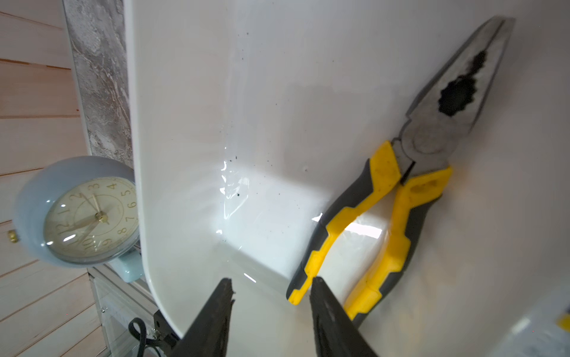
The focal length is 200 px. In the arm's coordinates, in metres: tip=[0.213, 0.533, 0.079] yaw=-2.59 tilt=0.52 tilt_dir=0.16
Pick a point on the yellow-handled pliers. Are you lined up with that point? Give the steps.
Yellow-handled pliers: pixel (428, 142)
Going straight down, the gripper lands at: (308, 239)
Offset right in the picture ≈ 0.055 m
Offset up in the picture ≈ 0.065 m
Picture right, in the arm's axes = (cos(yaw), sin(yaw)) = (cos(-2.59), sin(-2.59)) = (-0.852, -0.524)
Picture up, in the arm's axes = (-sin(yaw), cos(yaw)) = (0.524, -0.852)
Move = offset right * picture right + offset up * picture up = 0.055 * (-0.852, -0.524) + 0.065 * (0.524, -0.852) = (-0.013, -0.084) m
Target = tip + move = (0.213, 0.533) + (-0.013, -0.084) = (0.200, 0.449) m
Distance to move = sqrt((-0.013)^2 + (-0.084)^2) = 0.085 m
Lined up (within 0.02 m)? 0.085 >= 0.02, so no
